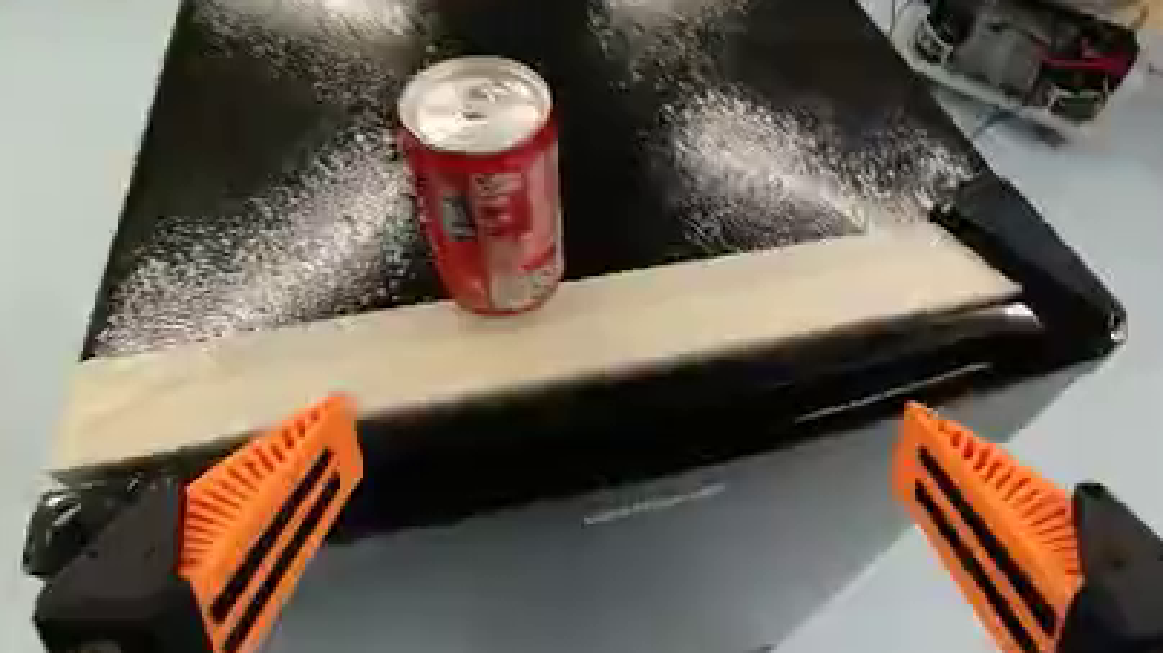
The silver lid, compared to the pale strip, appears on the right side in the image.
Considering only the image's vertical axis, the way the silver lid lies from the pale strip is up.
